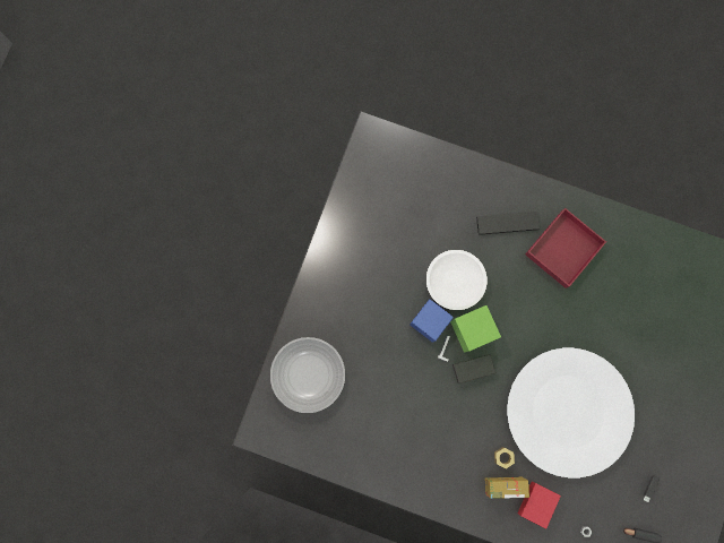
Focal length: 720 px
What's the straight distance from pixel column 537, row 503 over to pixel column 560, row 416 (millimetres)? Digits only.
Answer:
128
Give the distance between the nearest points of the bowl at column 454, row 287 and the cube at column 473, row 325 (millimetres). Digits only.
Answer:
7
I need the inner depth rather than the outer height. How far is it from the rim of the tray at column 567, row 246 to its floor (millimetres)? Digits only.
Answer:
18
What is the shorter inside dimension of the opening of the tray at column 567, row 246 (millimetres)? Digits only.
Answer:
75
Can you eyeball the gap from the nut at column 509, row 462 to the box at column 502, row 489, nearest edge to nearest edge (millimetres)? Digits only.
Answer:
14
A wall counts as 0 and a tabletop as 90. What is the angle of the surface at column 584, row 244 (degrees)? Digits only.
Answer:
90
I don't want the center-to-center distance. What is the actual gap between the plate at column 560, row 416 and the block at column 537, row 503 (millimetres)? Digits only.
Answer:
21
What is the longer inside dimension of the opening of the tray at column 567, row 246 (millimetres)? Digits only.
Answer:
85
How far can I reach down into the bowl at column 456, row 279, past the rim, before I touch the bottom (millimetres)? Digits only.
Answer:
22
